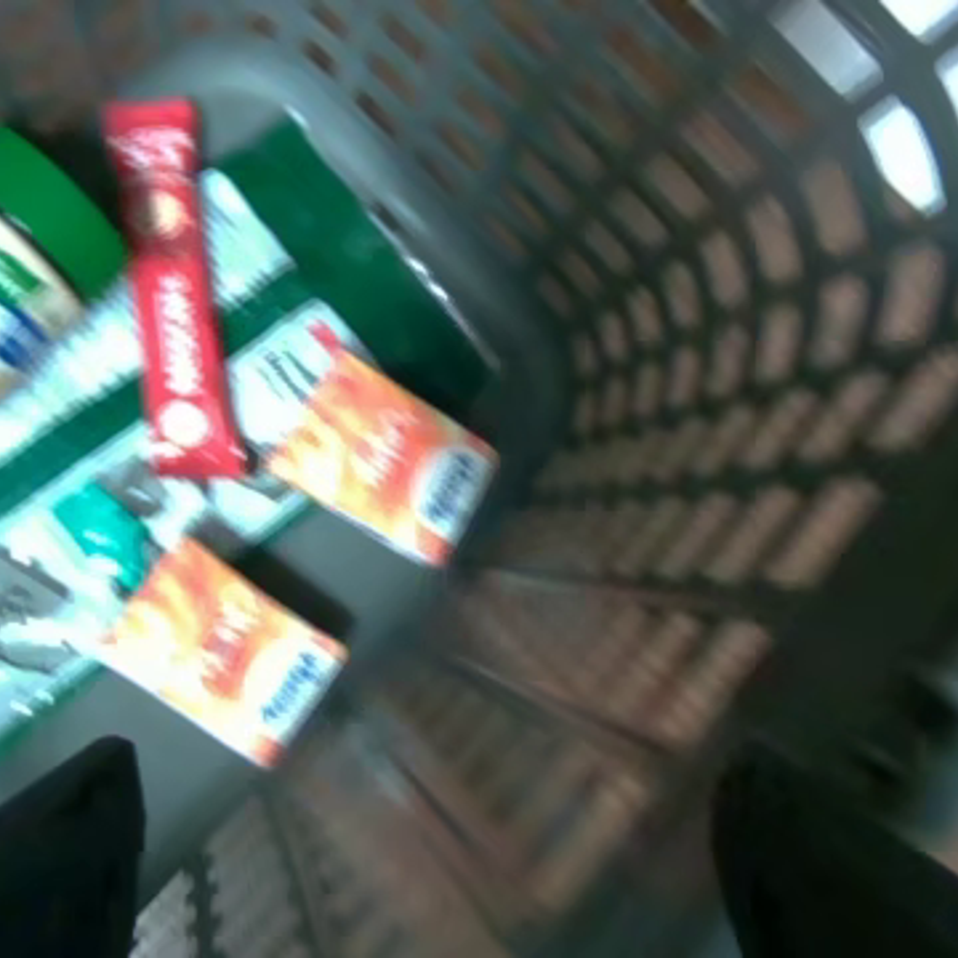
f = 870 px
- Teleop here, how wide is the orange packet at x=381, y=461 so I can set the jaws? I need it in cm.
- about 5.3 centimetres
